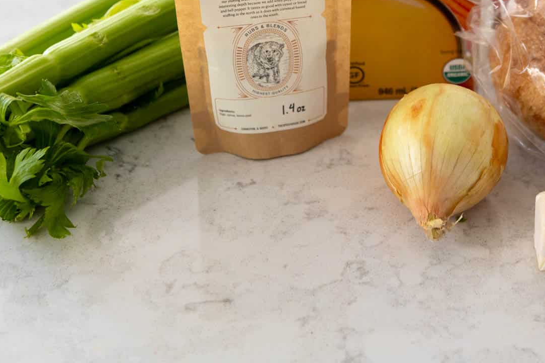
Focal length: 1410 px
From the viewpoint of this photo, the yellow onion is 71.5 centimetres away.
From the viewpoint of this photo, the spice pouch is 76.0 centimetres away.
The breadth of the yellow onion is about 6.4 centimetres.
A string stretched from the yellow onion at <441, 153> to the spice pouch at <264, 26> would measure 12.4 centimetres.
